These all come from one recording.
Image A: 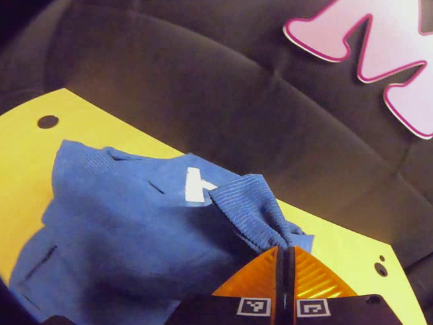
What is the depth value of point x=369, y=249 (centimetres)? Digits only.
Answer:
39.9
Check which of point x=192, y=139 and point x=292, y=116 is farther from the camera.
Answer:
point x=192, y=139
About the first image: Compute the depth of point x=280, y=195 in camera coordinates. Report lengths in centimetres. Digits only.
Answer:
42.6
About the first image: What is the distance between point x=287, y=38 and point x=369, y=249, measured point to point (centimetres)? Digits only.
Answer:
57.7
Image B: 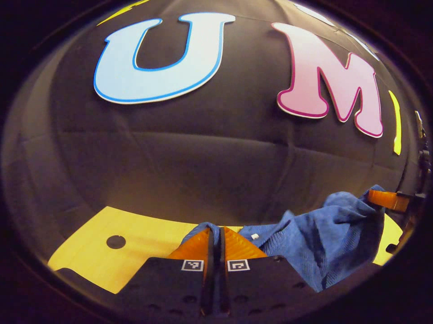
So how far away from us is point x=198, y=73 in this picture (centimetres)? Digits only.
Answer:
19.7
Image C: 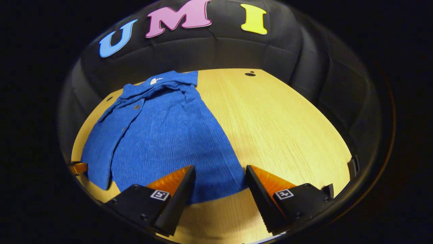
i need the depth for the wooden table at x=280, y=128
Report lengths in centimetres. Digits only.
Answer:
20.6
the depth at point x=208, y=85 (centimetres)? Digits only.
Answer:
37.6
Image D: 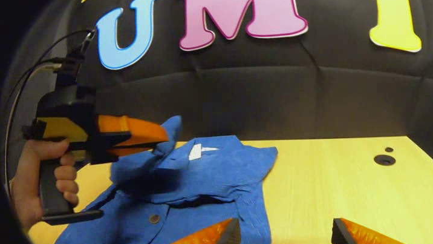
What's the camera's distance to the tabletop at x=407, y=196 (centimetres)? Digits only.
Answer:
17.9
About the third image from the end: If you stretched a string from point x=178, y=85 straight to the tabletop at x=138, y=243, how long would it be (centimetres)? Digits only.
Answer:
37.9
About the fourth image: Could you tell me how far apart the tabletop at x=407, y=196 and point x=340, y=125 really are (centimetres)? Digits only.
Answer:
31.1
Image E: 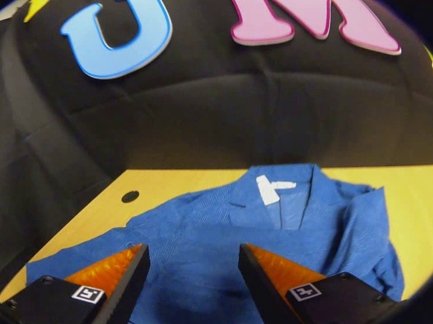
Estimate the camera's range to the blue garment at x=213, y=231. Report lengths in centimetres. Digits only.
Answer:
29.3
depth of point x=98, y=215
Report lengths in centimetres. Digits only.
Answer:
39.4
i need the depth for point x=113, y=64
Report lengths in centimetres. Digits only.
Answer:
32.4
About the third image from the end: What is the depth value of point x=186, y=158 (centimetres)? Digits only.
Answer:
16.0
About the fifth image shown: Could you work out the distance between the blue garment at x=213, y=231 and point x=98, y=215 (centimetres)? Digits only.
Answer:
31.5
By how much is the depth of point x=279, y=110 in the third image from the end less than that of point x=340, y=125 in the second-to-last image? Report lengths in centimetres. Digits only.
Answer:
20.5
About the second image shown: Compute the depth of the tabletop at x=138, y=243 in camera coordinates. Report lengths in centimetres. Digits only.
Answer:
24.5
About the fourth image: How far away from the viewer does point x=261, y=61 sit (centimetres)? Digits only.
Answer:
46.7
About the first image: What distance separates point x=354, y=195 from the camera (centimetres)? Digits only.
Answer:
37.5
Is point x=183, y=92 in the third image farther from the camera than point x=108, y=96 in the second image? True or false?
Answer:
true
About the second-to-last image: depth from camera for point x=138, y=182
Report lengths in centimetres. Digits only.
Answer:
41.0
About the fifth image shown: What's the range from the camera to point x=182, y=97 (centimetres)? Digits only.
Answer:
38.1
